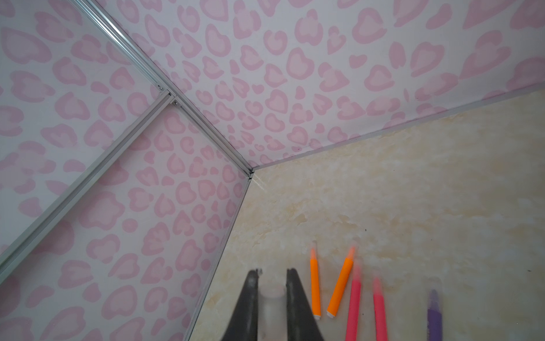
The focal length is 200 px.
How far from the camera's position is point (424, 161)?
0.410m

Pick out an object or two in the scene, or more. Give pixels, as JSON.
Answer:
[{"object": "clear pen cap", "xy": [272, 299]}]

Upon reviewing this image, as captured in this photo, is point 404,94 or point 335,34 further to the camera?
point 404,94

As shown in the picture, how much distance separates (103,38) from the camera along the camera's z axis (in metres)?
0.538

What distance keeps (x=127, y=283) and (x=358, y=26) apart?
780mm

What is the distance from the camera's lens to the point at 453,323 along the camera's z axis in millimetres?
261

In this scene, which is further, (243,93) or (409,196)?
(243,93)

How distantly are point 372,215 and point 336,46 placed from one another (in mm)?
356

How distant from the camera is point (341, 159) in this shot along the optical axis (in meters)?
0.554

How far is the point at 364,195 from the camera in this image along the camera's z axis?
445 millimetres

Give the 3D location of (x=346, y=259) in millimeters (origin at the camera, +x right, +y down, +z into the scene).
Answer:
(142, 160, 378)

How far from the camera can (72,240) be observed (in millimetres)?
432

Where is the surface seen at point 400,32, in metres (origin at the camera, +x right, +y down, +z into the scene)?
(0.255, -0.259, 0.392)

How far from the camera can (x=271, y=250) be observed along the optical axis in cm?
50.8

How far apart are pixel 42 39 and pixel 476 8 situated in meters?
0.890

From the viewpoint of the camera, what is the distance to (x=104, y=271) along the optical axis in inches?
18.27

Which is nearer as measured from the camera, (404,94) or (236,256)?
(404,94)

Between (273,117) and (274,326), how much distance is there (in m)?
0.592
